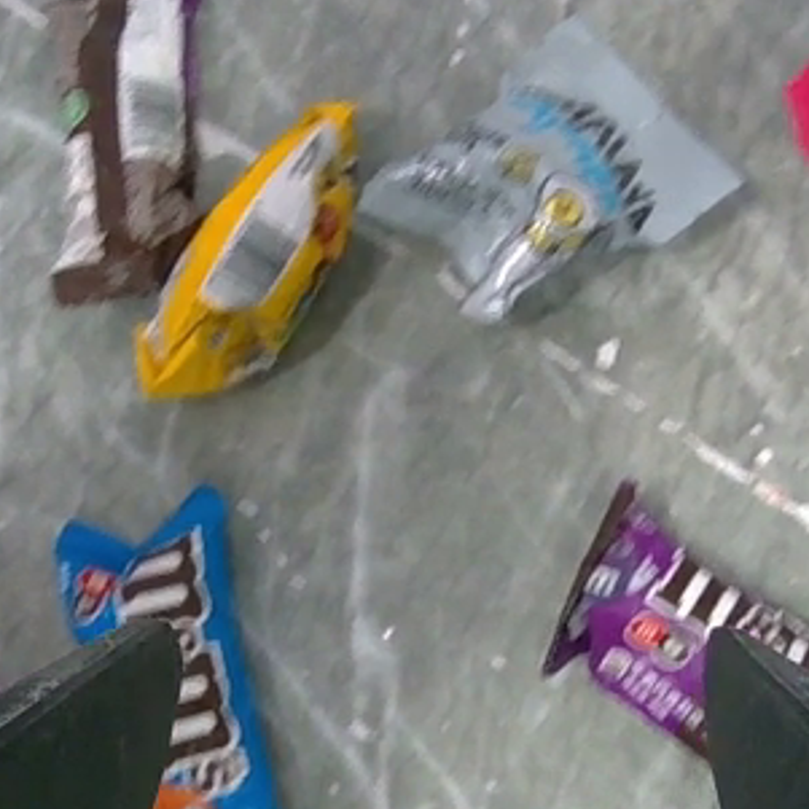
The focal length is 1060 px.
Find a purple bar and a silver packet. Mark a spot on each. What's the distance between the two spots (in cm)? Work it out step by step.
Purple bar: pixel (654, 630), depth ≈ 30.2 cm
Silver packet: pixel (552, 167), depth ≈ 32.3 cm
Difference across the image ≈ 14.2 cm
Depth difference = 32.3 - 30.2 = 2.1 cm
Straight-line distance = √(difference across the image² + depth difference²) = √(14.2² + 2.1²) = 14.4 cm
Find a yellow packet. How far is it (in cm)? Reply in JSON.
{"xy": [251, 280], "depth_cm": 32.6}
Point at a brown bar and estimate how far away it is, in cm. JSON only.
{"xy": [124, 133], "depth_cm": 34.6}
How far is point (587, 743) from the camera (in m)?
0.325
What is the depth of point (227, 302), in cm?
32.6
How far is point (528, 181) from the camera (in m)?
0.325
